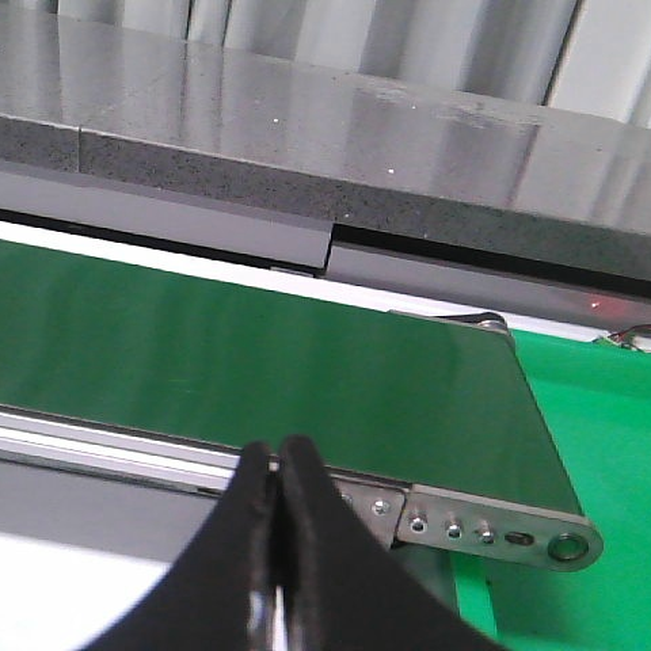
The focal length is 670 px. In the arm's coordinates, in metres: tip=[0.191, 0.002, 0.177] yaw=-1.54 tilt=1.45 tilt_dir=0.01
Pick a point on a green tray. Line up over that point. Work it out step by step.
Green tray: pixel (629, 475)
Going straight down, the gripper lands: below the picture
Offset right in the picture ≈ 0.241 m
Offset up in the picture ≈ 0.240 m
Picture right, in the arm's axes = (cos(yaw), sin(yaw)) = (cos(-1.54), sin(-1.54)) = (0.031, -1.000)
Picture up, in the arm's axes = (-sin(yaw), cos(yaw)) = (1.000, 0.031)
Move = offset right × picture right + offset up × picture up = 0.241 × (0.031, -1.000) + 0.240 × (1.000, 0.031) = (0.247, -0.234) m
New position = tip + move = (0.191, 0.002) + (0.247, -0.234) = (0.438, -0.232) m
Distance to move = √(0.247² + (-0.234)²) = 0.340 m
Lined up to begin with (within 0.02 m)? 0.340 ≥ 0.02, so no
